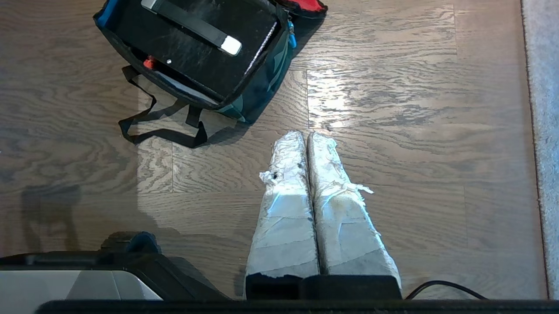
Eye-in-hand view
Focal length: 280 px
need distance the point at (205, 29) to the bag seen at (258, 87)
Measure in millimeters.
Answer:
About 130 mm apart.
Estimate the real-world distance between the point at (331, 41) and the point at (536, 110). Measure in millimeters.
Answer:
449 mm
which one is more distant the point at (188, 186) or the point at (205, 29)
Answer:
The point at (188, 186) is further away.
